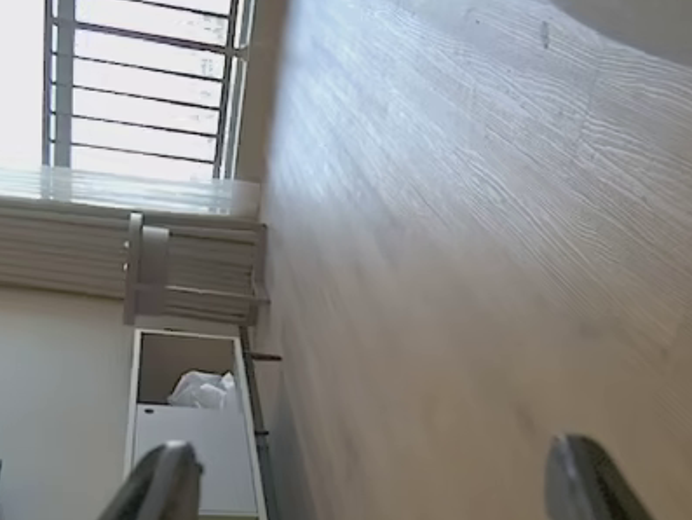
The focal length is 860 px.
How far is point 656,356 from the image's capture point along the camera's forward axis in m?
0.811

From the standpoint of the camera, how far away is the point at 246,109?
382.7 cm

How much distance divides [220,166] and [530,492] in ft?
10.254

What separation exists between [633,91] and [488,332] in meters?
0.438

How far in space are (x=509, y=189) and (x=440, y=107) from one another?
381mm

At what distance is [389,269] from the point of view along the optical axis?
1.770 meters

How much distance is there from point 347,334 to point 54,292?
2.210 meters

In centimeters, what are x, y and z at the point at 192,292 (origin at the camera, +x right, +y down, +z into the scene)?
(-60.6, 14.1, 346.4)

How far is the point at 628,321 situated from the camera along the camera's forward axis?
0.869 meters

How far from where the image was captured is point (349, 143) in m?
2.189

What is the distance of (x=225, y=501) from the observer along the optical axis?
2.078m

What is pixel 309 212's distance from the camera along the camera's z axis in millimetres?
2675

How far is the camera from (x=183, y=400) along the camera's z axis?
250.2 centimetres

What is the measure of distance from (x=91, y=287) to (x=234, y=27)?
129.1cm

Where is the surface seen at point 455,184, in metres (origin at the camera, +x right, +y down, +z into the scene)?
(0.180, -0.118, 1.421)

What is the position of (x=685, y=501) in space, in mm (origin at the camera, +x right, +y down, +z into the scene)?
(300, 214, 743)

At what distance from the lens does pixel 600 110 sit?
96.8 centimetres
